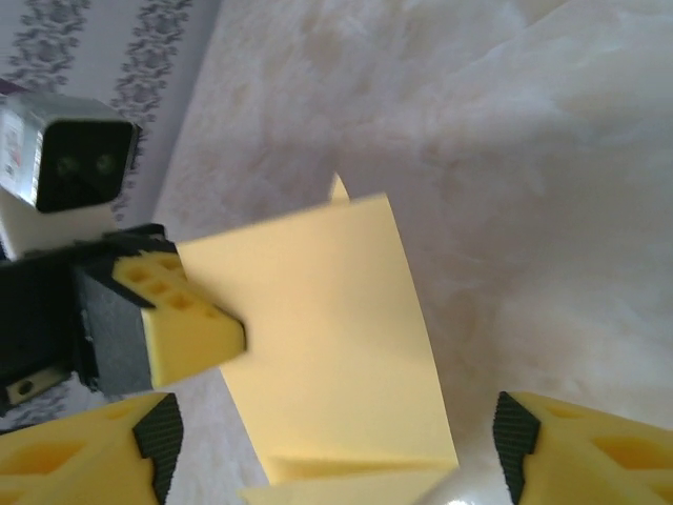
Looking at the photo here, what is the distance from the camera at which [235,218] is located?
0.426 m

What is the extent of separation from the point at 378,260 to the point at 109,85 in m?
0.698

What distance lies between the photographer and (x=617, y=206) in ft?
0.505

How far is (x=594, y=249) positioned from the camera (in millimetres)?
157

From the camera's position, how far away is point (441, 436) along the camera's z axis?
14.8cm

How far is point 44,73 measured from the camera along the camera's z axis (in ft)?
1.992

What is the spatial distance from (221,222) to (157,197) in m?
0.340

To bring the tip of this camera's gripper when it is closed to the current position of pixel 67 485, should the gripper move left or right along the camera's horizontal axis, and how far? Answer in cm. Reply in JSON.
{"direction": "left", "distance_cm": 3.9}

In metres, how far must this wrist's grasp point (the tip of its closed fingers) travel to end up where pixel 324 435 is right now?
0.085

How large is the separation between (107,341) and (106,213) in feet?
0.221

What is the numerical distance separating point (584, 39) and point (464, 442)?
0.184 m

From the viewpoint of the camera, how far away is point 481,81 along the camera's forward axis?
218 millimetres

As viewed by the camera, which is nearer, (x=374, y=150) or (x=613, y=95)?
(x=613, y=95)

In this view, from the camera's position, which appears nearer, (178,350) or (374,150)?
(178,350)

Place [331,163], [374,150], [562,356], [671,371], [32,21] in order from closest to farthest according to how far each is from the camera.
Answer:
[671,371] < [562,356] < [374,150] < [331,163] < [32,21]

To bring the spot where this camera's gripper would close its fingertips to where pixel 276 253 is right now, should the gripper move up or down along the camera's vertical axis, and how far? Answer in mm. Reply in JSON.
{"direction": "up", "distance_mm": 37}

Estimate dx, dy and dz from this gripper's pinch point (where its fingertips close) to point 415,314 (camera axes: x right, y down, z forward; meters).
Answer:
(0.025, -0.017, 0.043)

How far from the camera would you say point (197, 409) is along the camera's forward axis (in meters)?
0.390

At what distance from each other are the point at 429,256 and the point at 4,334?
190mm

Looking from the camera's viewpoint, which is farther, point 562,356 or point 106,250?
point 106,250

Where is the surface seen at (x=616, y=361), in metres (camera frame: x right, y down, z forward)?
(0.098, 0.036, 0.143)

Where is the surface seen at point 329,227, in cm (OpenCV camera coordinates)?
(-0.2, -1.0, 13.9)

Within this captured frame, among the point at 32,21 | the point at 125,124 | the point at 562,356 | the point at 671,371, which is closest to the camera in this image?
the point at 671,371

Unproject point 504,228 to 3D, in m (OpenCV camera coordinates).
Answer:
(0.076, -0.013, 0.188)

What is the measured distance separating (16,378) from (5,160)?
89 mm

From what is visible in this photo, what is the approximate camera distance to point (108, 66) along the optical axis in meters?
0.649

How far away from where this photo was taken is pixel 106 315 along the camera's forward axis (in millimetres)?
165
